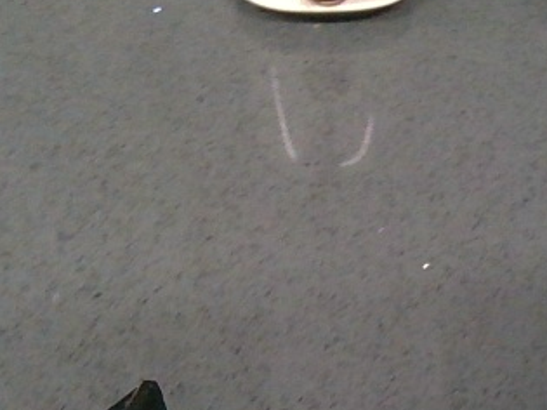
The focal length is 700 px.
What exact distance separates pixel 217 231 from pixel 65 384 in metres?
0.109

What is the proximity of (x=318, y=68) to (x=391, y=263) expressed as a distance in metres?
0.167

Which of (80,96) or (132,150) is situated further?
(80,96)

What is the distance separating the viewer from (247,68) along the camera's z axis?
18.72 inches

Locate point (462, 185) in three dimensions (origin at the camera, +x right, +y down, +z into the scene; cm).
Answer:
(11.0, -1.2, 39.4)

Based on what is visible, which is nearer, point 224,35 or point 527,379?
point 527,379

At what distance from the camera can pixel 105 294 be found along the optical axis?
0.363 metres

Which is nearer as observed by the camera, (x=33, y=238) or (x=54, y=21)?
(x=33, y=238)

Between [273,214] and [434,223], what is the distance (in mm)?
89

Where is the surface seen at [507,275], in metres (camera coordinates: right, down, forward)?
(0.123, 0.036, 0.350)

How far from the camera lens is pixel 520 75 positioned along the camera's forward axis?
1.496 ft

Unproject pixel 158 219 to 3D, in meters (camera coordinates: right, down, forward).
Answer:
(-0.061, 0.009, 0.393)

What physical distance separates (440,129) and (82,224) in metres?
0.216

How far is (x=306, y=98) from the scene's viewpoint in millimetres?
452

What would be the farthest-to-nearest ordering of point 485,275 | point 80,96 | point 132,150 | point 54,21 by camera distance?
point 54,21 → point 80,96 → point 132,150 → point 485,275

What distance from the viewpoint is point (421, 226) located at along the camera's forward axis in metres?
0.376

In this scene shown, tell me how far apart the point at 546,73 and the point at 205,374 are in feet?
0.991

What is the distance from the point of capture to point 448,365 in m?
0.318

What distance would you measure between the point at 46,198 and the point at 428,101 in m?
0.236

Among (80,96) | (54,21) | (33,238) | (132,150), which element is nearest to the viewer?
(33,238)

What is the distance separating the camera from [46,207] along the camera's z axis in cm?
40.5

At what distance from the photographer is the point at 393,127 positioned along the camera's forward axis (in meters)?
0.429

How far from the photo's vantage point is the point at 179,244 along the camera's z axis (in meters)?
0.380
